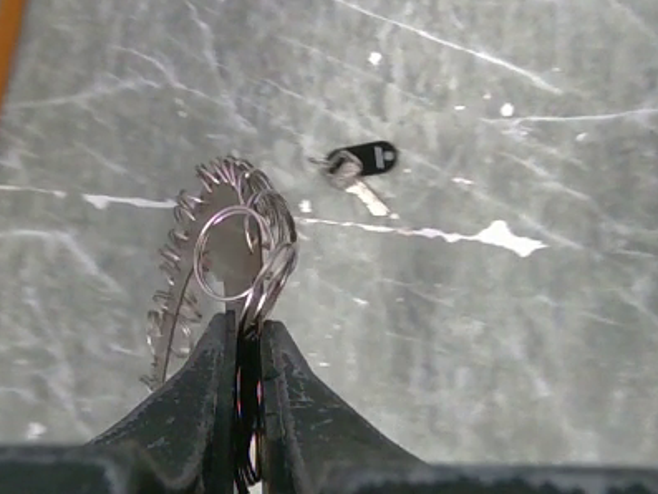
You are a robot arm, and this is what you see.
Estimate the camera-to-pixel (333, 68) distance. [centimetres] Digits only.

45.5

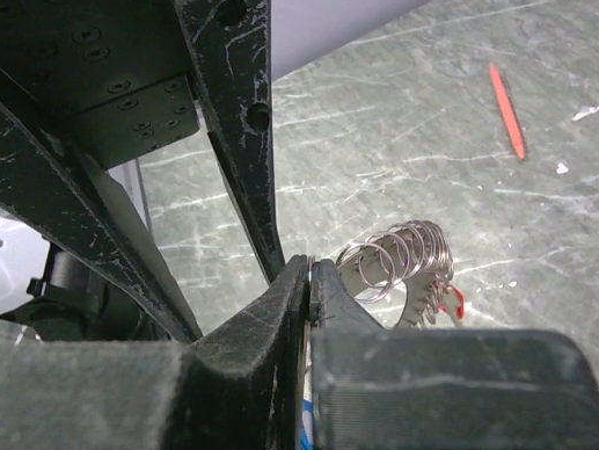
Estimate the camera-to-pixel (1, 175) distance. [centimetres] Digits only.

11.2

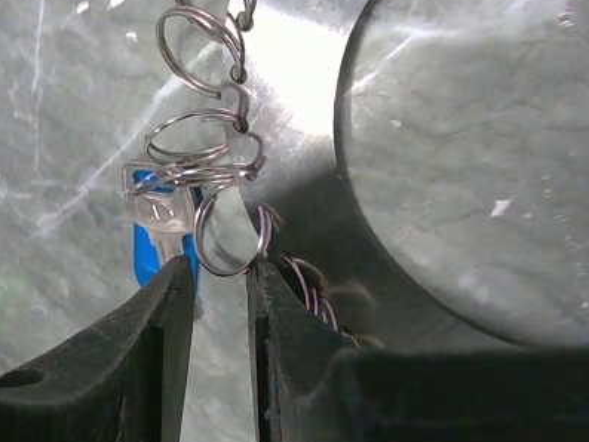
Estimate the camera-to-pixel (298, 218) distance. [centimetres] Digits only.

13.8

